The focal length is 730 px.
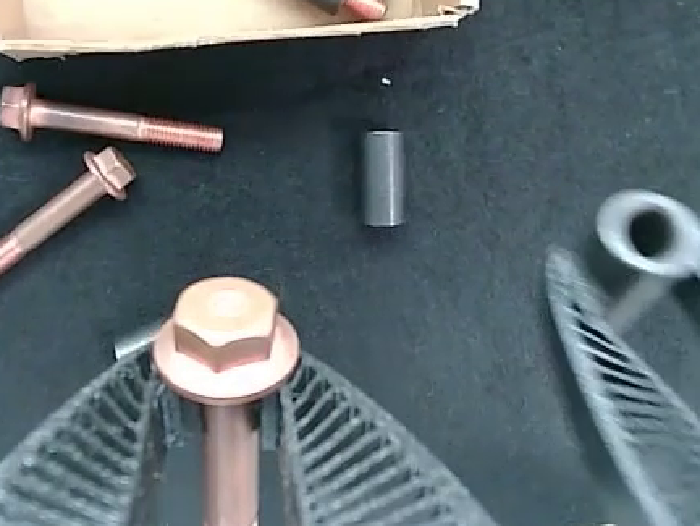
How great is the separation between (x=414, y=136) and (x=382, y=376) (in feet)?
0.30

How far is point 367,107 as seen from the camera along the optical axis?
264 mm

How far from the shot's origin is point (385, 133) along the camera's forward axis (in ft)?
0.85

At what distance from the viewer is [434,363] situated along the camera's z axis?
28.6 cm

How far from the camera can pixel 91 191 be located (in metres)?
0.24

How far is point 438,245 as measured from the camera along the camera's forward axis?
27.8cm

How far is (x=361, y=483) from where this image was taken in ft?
0.32

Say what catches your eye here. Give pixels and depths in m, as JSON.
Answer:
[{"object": "held bolt", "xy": [220, 489], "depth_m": 0.128}, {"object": "loose sleeve", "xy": [383, 178], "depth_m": 0.262}, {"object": "tabletop", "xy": [624, 21], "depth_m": 0.276}]

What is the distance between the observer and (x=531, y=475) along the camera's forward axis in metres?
0.30

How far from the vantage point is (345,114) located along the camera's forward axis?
26.3 cm

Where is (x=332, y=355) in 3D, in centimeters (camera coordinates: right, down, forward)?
(-0.7, 3.5, 27.8)

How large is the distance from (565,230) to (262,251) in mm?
115

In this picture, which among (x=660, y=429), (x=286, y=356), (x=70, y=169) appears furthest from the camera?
(x=70, y=169)

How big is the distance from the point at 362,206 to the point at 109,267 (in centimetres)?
9.4

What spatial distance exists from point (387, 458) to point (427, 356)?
0.19 meters

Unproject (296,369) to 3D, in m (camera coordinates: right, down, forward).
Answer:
(-0.009, 0.017, 0.119)

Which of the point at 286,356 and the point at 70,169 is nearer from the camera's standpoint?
the point at 286,356

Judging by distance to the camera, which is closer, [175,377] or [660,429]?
[175,377]
